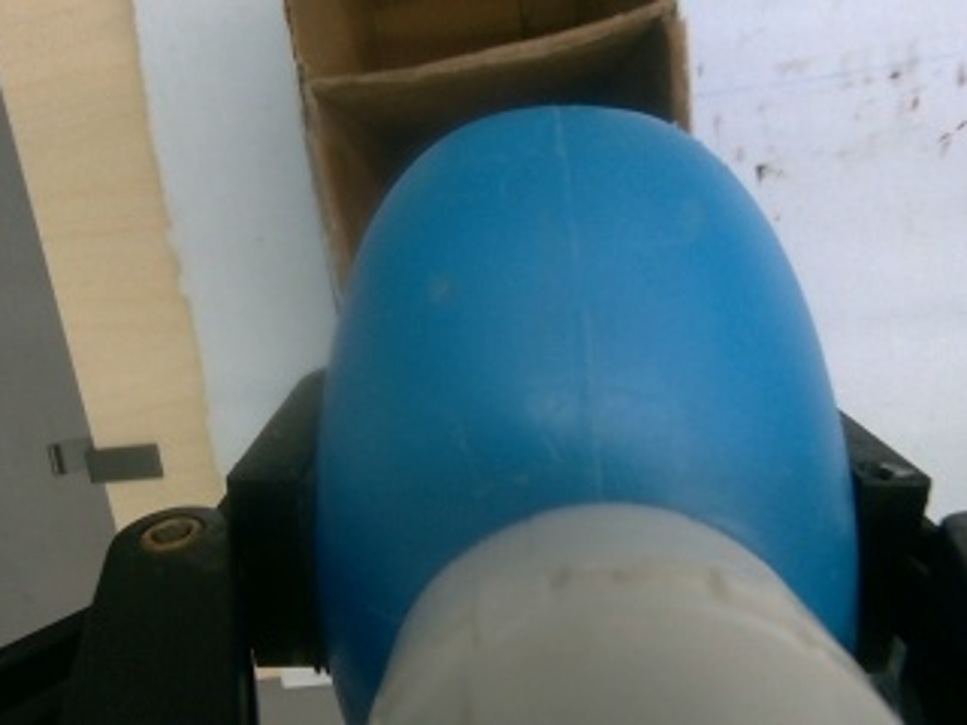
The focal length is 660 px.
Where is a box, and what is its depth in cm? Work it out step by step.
Pixel: (491, 77)
Edge pixels: (306, 144), (688, 82)
Size in the image = √((688 − 306)² + (144 − 82)²) = 387 px
Actual size ≈ 9.9 cm
Depth = focal length × actual size ÷ size in the image = 660 × 9.9 ÷ 387 = 16.9 cm
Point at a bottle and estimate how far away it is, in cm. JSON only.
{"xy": [581, 376], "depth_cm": 6.7}
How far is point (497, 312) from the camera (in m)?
0.070
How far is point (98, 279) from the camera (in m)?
0.368
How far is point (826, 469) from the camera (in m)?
0.073
